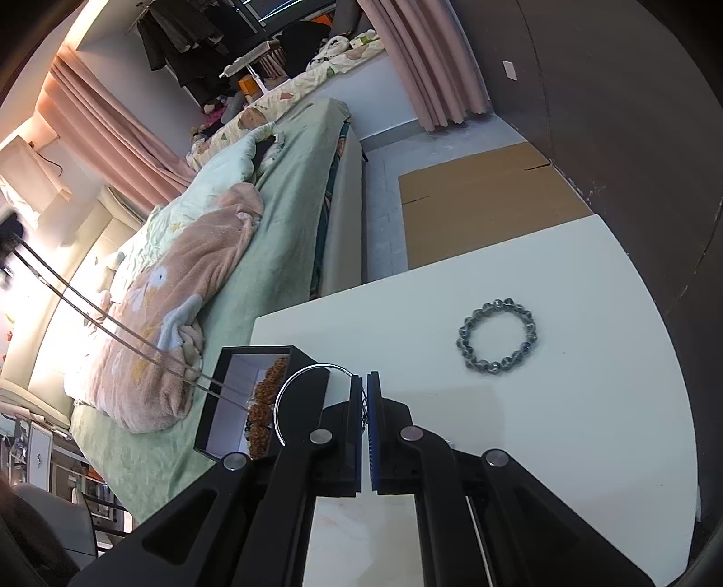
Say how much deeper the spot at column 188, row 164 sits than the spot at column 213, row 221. 99.4 cm
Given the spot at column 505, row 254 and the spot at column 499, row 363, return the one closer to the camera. the spot at column 499, row 363
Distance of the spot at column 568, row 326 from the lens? 17.8 cm
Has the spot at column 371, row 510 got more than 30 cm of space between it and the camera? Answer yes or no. no
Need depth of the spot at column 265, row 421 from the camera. 18.9 cm
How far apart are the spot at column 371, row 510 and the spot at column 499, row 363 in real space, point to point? 15.3 cm
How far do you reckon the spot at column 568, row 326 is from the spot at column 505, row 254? 9.5 cm
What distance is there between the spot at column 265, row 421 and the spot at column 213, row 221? 51.2 cm
